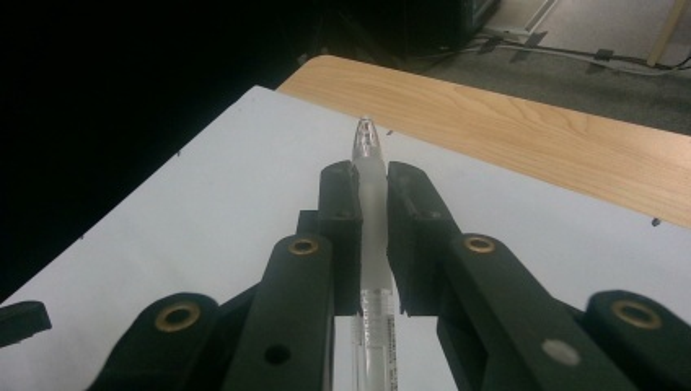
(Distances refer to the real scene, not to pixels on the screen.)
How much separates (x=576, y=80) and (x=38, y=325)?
1.565m

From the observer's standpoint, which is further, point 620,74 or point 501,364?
point 620,74

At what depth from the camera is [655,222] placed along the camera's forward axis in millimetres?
219

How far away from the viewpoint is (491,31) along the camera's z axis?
1582 mm

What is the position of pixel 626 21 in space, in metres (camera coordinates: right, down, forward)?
(1.128, -0.695, 1.410)

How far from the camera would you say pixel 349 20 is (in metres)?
1.282

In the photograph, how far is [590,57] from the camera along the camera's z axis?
1.333 m

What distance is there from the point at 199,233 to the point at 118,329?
0.307 ft

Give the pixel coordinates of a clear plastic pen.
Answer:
(370, 220)

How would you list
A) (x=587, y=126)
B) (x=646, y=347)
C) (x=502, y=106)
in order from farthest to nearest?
(x=502, y=106)
(x=587, y=126)
(x=646, y=347)

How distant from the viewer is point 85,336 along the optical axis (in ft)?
0.906

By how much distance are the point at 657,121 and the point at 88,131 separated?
1472mm

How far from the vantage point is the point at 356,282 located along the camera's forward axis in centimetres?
8.2

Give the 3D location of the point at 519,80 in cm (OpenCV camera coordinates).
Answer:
(66.8, -44.1, 135.3)

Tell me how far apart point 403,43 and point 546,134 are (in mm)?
1347

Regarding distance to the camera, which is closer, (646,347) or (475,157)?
(646,347)

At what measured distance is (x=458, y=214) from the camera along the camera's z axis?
0.258 metres

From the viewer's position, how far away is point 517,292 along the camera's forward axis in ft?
0.196
